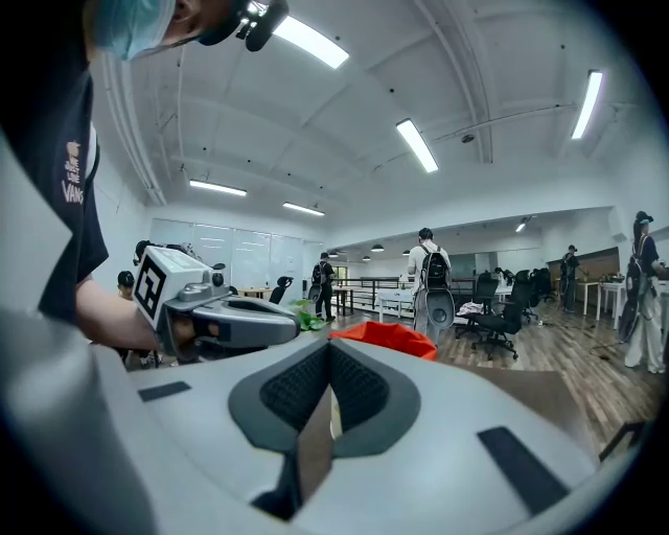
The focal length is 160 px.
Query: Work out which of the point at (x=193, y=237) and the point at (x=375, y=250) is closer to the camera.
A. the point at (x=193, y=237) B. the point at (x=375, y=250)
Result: A. the point at (x=193, y=237)
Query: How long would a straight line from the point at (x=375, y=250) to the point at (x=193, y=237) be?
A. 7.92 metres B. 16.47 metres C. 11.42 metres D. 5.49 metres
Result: D. 5.49 metres
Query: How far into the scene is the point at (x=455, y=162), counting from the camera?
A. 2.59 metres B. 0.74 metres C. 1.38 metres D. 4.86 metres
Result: A. 2.59 metres
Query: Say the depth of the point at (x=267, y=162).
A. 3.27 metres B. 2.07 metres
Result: A. 3.27 metres
